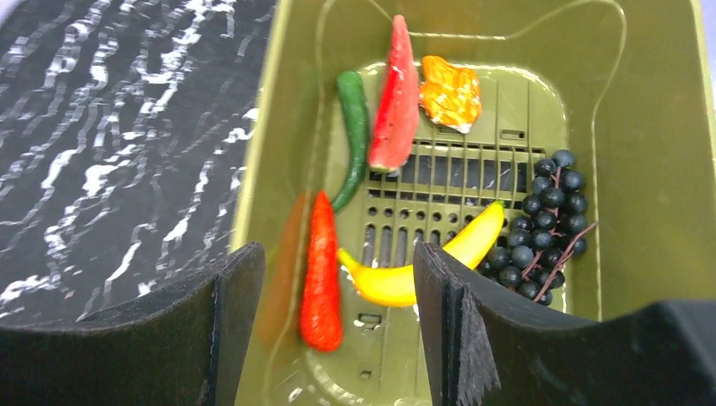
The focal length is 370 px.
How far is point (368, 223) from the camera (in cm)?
36.5
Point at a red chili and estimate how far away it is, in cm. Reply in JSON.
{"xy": [322, 327], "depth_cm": 31.1}
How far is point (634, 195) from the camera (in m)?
0.267
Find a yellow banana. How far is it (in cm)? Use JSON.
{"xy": [383, 283], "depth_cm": 31.4}
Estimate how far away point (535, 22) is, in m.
0.325
